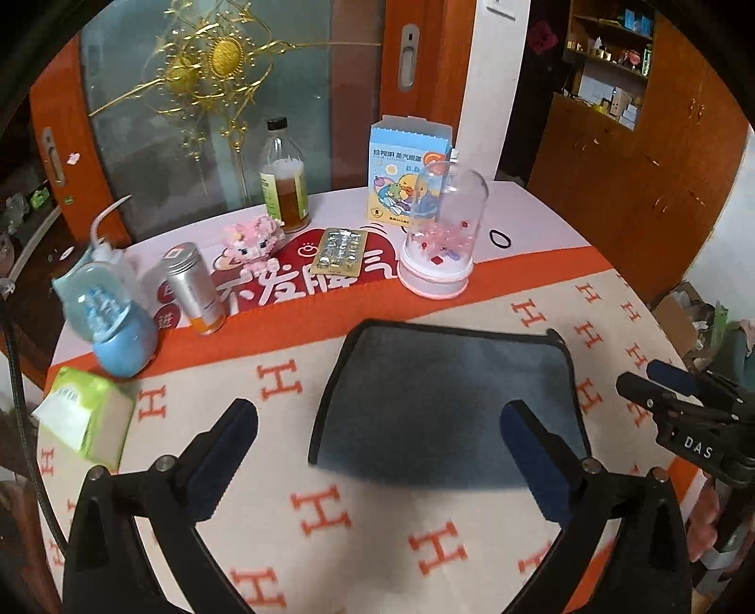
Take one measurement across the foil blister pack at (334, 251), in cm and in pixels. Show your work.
Physical size ~ 7.1 cm
Opposite edges: (318, 250), (363, 255)
Apparent size = sqrt((363 - 318)**2 + (255 - 250)**2) = 45 px
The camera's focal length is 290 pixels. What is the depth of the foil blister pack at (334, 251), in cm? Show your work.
Distance = focal length * physical size / apparent size = 290 * 7.1 / 45 = 45.8 cm
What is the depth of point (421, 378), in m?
0.305
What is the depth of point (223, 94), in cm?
36.0
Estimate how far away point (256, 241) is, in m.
0.368
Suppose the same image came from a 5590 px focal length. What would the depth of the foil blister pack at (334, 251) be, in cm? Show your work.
Distance = focal length * physical size / apparent size = 5590 * 7.1 / 45 = 882.0 cm
